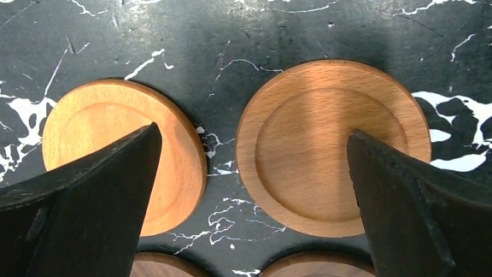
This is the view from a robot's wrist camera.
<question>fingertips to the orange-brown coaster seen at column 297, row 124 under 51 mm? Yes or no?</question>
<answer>yes</answer>
